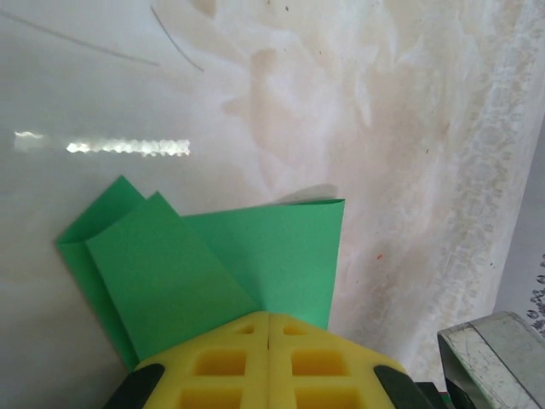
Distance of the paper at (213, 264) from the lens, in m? Its depth is about 0.073 metres.
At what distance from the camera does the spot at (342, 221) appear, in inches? 4.6 inches or so.
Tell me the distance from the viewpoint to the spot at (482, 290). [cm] Around 37.8 centimetres.
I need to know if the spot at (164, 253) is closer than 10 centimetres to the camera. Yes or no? yes
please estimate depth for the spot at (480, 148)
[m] Close to 0.233 metres.
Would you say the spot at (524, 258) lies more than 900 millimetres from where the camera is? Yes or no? no
